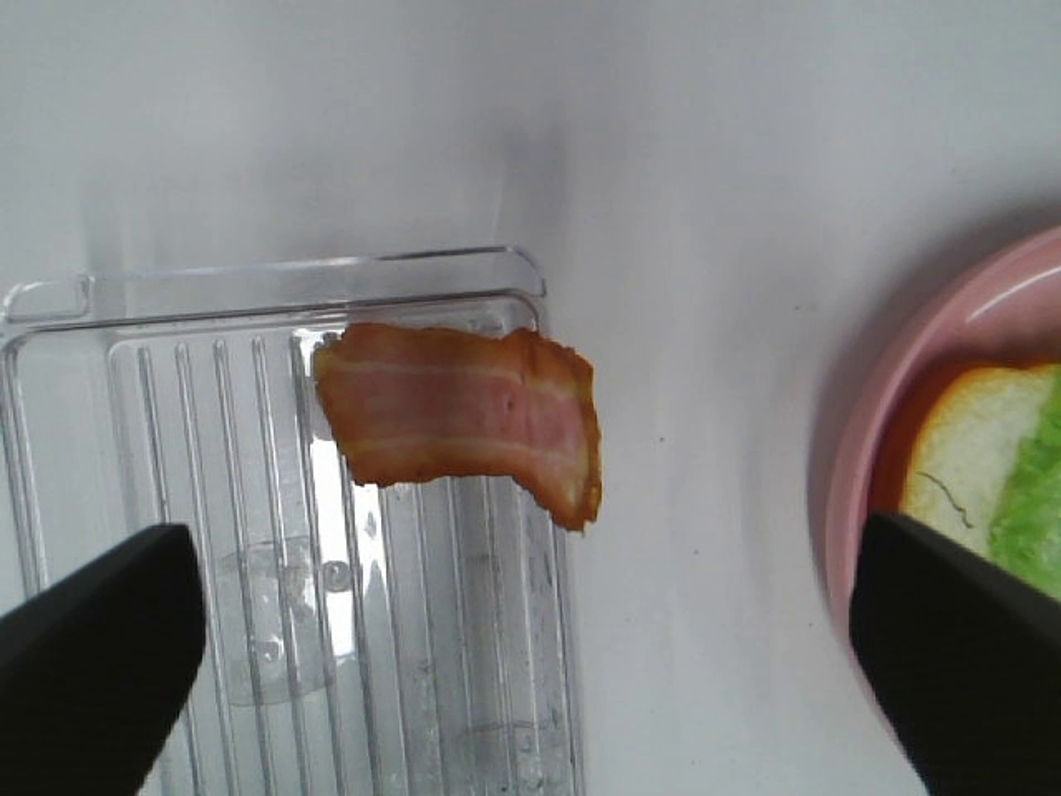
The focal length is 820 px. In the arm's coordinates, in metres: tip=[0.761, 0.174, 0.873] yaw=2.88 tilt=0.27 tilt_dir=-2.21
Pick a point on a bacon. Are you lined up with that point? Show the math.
Bacon: pixel (425, 405)
Going straight down, the gripper lands at: (474, 417)
Gap right in the image: about -0.014 m
Gap up in the image: about 0.003 m
Image right, in the arm's axes = (cos(yaw), sin(yaw)) = (cos(2.88), sin(2.88)) = (-0.966, 0.259)
Image up, in the arm's axes = (-sin(yaw), cos(yaw)) = (-0.259, -0.966)
Move = gap right * image right + gap up * image up = -0.014 * (-0.966, 0.259) + 0.003 * (-0.259, -0.966) = (0.013, -0.007) m
Goal = tip + move = (0.761, 0.174) + (0.013, -0.007) = (0.774, 0.167) m
Distance to move = sqrt(0.013^2 + (-0.007)^2) = 0.015 m
Lined up (within 0.02 m)? 0.015 < 0.02, so yes
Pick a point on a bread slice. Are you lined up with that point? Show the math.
Bread slice: pixel (964, 451)
Going straight down, the gripper lands at: (474, 417)
Gap right in the image: about 0.150 m
Gap up in the image: about -0.007 m
Image right, in the arm's axes = (cos(yaw), sin(yaw)) = (cos(2.88), sin(2.88)) = (-0.966, 0.259)
Image up, in the arm's axes = (-sin(yaw), cos(yaw)) = (-0.259, -0.966)
Move = gap right * image right + gap up * image up = 0.150 * (-0.966, 0.259) + (-0.007) * (-0.259, -0.966) = (-0.143, 0.046) m
Goal = tip + move = (0.761, 0.174) + (-0.143, 0.046) = (0.618, 0.220) m
Distance to move = sqrt((-0.143)^2 + 0.046^2) = 0.150 m
Lined up (within 0.02 m)? 0.150 >= 0.02, so no
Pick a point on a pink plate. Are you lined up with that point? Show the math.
Pink plate: pixel (1000, 310)
Going straight down, the gripper lands at: (474, 417)
Gap right in the image: about 0.170 m
Gap up in the image: about 0.035 m
Image right, in the arm's axes = (cos(yaw), sin(yaw)) = (cos(2.88), sin(2.88)) = (-0.966, 0.259)
Image up, in the arm's axes = (-sin(yaw), cos(yaw)) = (-0.259, -0.966)
Move = gap right * image right + gap up * image up = 0.170 * (-0.966, 0.259) + 0.035 * (-0.259, -0.966) = (-0.173, 0.010) m
Goal = tip + move = (0.761, 0.174) + (-0.173, 0.010) = (0.588, 0.184) m
Distance to move = sqrt((-0.173)^2 + 0.010^2) = 0.173 m
Lined up (within 0.02 m)? 0.173 >= 0.02, so no
